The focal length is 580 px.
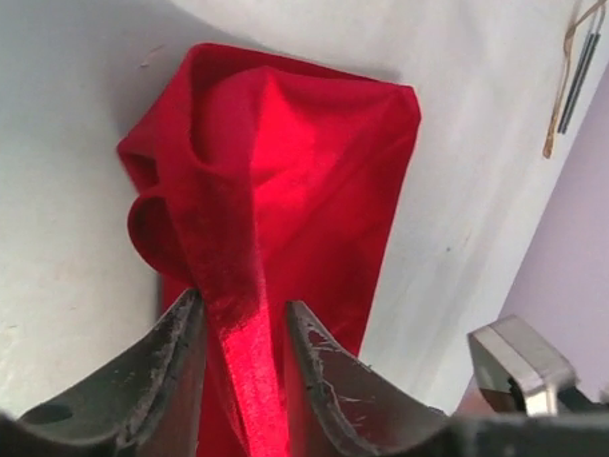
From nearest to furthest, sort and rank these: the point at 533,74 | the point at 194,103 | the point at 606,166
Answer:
the point at 194,103 → the point at 533,74 → the point at 606,166

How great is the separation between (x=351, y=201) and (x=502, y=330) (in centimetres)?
9.3

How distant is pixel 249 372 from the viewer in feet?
0.51

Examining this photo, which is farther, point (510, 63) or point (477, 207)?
point (477, 207)

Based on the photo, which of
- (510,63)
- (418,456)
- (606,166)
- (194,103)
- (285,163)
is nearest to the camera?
(418,456)

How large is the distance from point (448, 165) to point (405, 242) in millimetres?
68

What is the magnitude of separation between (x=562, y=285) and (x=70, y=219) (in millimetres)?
807

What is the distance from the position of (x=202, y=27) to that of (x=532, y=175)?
1.892ft

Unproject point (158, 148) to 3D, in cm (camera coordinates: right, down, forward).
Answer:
(-4.1, -2.2, 15.8)

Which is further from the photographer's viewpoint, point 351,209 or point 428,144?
point 428,144

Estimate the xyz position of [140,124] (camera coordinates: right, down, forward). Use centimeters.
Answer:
(-5.2, -3.3, 17.9)

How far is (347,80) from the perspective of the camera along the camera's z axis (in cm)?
25.8

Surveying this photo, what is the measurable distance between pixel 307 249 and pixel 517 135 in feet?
1.23

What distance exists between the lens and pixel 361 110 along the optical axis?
0.26 meters

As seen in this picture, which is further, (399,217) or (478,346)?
(399,217)

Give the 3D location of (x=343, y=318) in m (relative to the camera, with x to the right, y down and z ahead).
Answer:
(0.021, 0.050, 0.323)

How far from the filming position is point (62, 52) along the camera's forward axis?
150mm

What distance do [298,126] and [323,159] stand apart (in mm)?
31

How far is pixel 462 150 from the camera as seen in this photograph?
456 mm

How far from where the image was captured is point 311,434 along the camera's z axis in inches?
3.42

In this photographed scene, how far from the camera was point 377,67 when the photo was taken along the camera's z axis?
297mm

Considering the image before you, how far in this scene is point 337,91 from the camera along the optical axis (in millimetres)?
244

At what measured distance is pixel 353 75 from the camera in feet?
0.89
